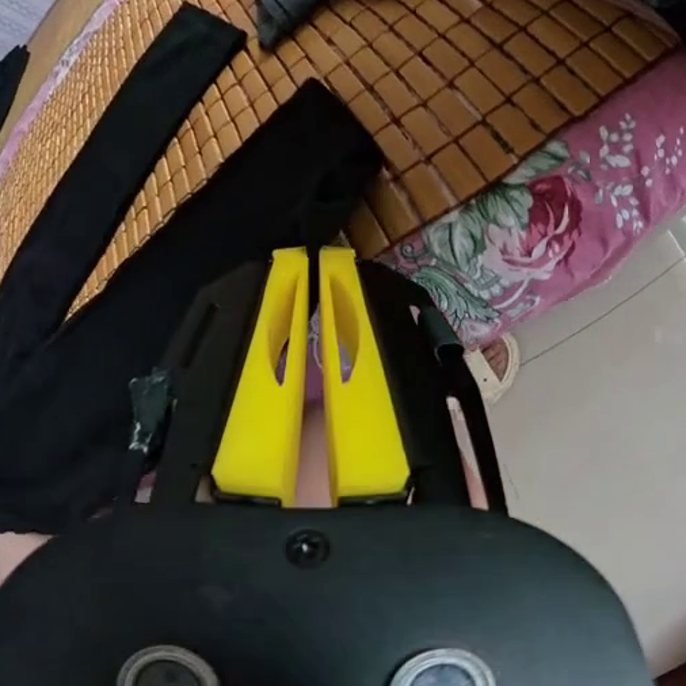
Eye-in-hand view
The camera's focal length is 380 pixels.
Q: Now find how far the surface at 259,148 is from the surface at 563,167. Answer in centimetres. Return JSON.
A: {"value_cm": 22.4}
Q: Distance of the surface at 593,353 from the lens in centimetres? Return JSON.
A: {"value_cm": 58.0}
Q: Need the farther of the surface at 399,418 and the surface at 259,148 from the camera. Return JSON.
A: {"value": "surface at 259,148"}
